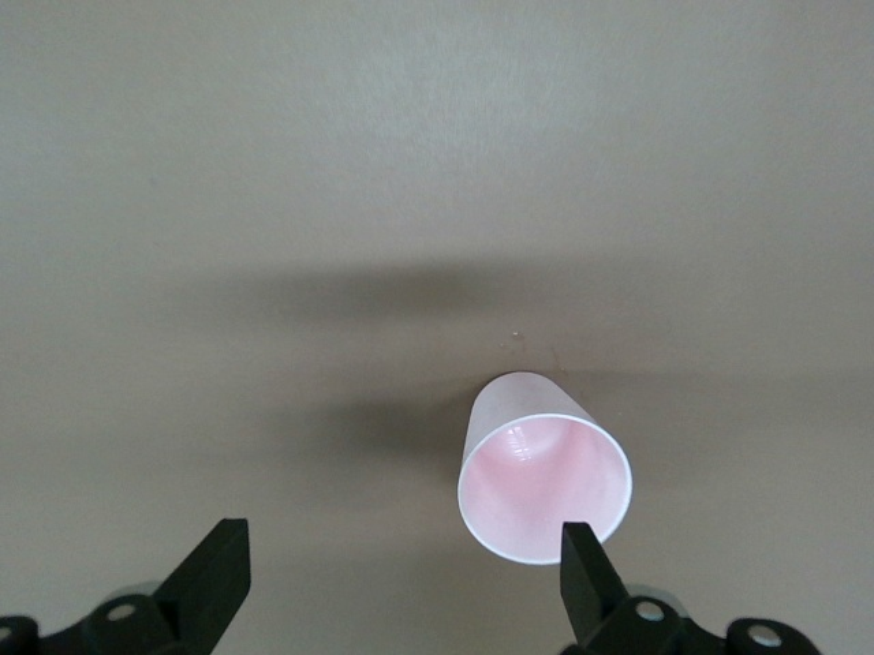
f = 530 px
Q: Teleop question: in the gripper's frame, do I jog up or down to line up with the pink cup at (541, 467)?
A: down
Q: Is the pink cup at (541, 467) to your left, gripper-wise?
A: no
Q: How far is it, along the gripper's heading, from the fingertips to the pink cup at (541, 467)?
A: around 5.3 inches
